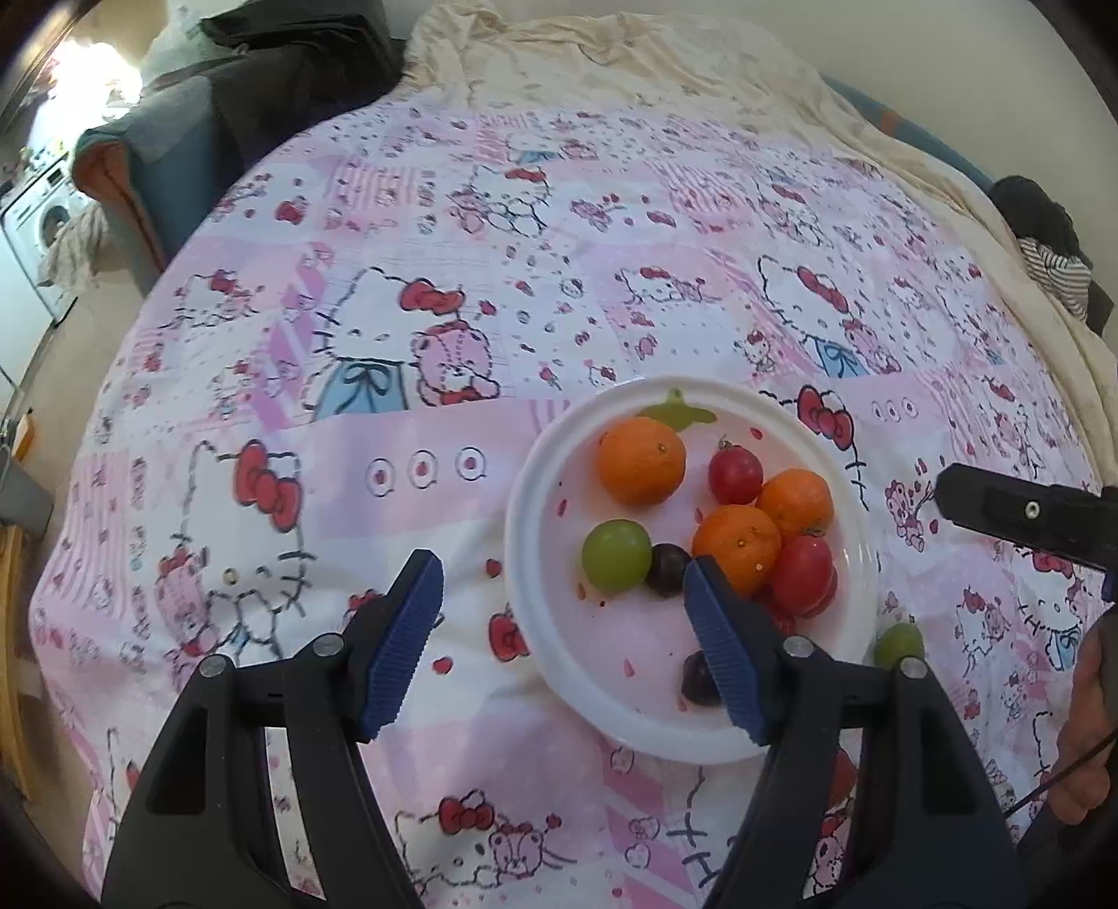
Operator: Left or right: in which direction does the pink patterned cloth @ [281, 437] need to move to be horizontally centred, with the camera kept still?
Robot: Right.
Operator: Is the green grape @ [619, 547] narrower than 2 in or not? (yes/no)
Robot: Yes.
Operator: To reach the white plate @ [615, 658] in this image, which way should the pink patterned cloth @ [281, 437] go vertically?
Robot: Down.
